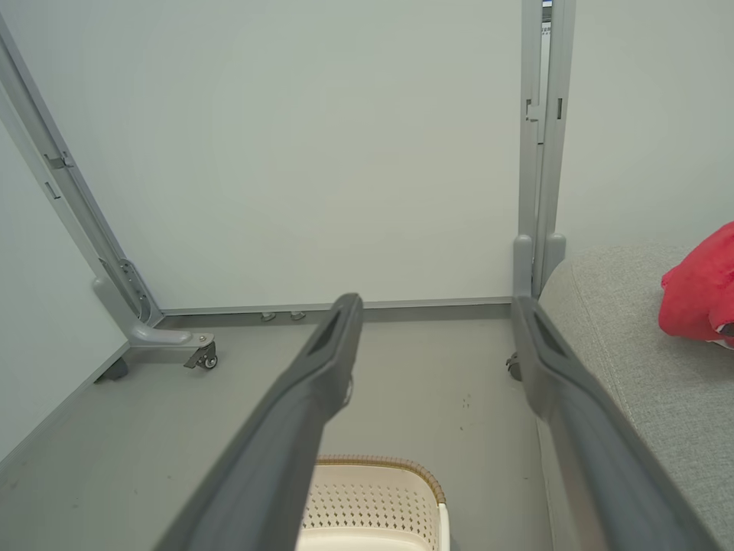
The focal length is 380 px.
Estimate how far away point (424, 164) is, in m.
0.75
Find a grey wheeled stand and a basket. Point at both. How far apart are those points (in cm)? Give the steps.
Grey wheeled stand: pixel (145, 337), depth ≈ 88.3 cm
Basket: pixel (377, 503), depth ≈ 52.1 cm
Offset across the image ≈ 61.9 cm
Depth offset = 88.3 − 52.1 = 36.2 cm
Straight-line distance = √(offset across the image² + depth offset²) = √(61.9² + 36.2²) = 71.7 cm
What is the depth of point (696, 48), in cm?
60.4
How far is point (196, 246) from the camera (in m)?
0.90
